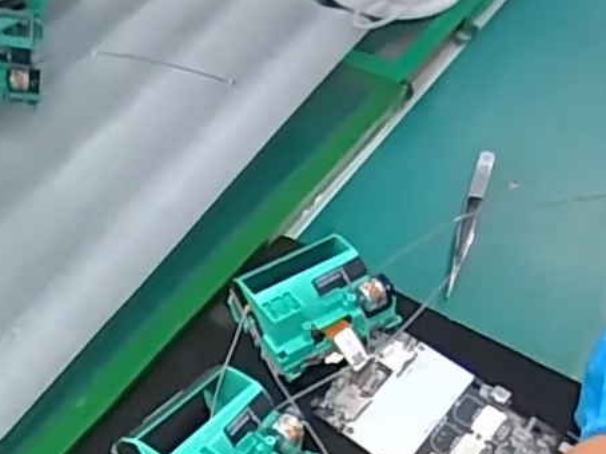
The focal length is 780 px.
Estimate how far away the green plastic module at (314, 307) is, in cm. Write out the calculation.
Endpoints: (254, 344), (388, 281)
Actual span ≈ 7.5 cm
Span in the image = √((388 − 254)² + (344 − 281)²) = 148 px
Distance = focal length × actual span / span in the image = 780 × 7.5 / 148 = 39.5 cm
